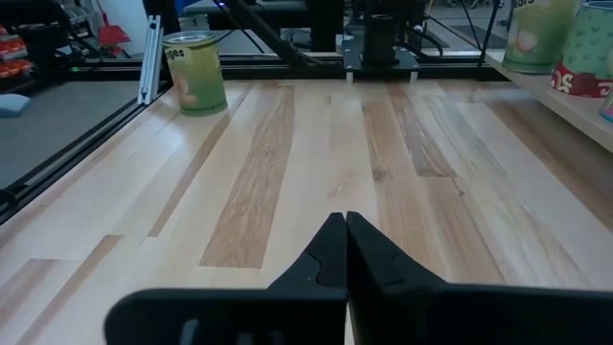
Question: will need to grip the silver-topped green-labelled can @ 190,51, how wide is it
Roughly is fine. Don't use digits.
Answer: six centimetres

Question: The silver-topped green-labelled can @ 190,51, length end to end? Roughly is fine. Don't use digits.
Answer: eleven centimetres

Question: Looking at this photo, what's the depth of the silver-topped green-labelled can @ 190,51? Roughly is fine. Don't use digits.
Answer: thirty-nine centimetres

